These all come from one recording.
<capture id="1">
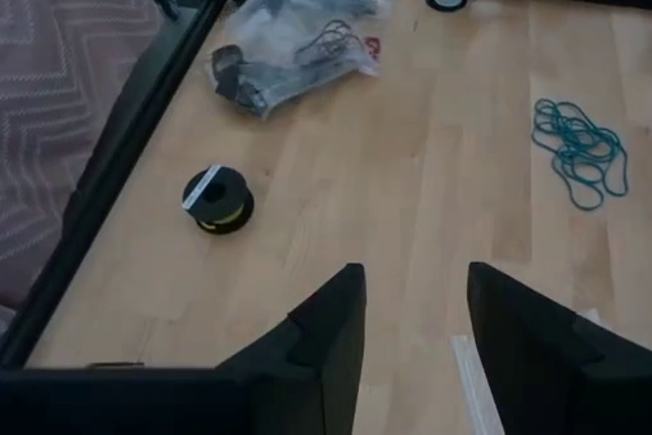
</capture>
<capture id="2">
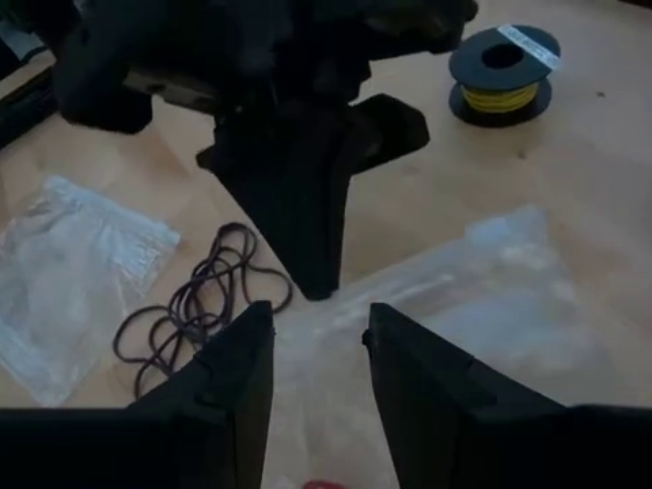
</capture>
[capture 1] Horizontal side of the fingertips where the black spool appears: left
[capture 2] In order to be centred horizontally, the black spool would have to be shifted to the left.
